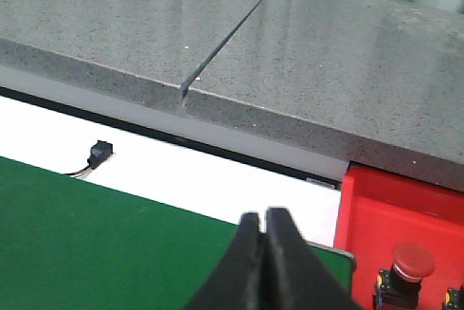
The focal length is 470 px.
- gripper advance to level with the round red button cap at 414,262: 24.9 centimeters.
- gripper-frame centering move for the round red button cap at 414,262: Right by 13.1 centimeters, then down by 19.5 centimeters.
